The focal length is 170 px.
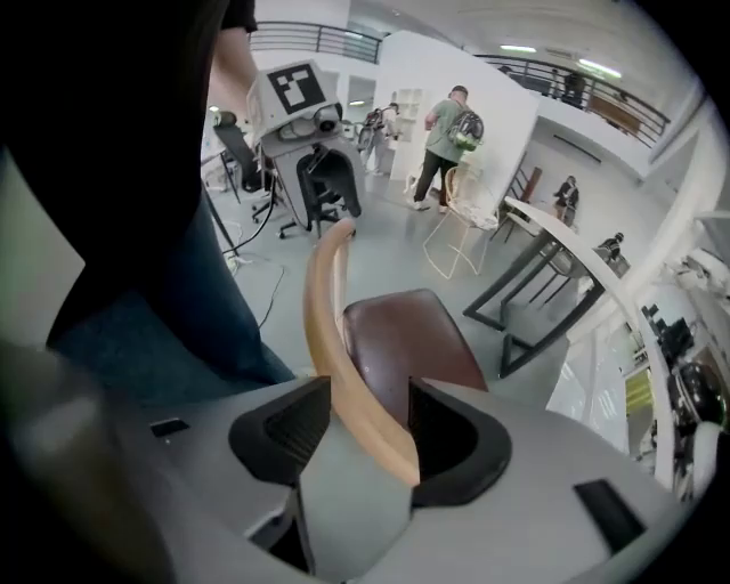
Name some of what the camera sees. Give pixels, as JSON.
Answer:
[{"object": "rail", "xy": [325, 308]}]

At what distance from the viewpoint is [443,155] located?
1.512 metres

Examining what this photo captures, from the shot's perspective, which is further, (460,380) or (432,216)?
(432,216)

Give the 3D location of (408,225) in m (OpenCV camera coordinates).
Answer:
(0.466, -0.731, 1.764)

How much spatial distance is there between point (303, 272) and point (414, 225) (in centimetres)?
130.6

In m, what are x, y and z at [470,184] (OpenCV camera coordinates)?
(1.669, -1.733, 2.228)

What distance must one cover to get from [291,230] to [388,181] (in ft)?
7.552

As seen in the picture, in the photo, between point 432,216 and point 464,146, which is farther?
point 432,216

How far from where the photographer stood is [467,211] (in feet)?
3.755

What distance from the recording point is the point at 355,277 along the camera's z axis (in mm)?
1168

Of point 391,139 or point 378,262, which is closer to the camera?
point 378,262

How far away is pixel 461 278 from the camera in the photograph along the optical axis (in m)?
1.313

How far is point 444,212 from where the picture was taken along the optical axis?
2.178 m

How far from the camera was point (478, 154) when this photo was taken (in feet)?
6.147

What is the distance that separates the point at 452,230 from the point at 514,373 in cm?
159.8

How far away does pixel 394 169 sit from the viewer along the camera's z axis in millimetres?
2907

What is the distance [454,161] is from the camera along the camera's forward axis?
1534 mm

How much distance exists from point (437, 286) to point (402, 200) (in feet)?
5.387
